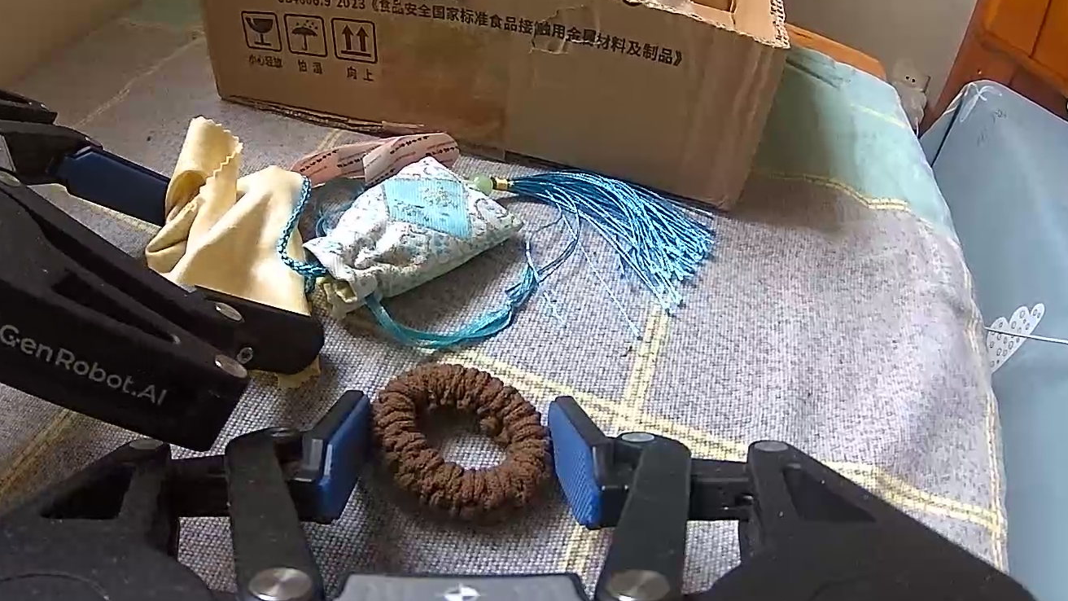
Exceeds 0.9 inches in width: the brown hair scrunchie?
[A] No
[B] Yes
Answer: B
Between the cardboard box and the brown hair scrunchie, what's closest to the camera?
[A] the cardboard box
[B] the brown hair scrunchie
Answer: B
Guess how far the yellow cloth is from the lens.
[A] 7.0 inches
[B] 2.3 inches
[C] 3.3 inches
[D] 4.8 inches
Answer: A
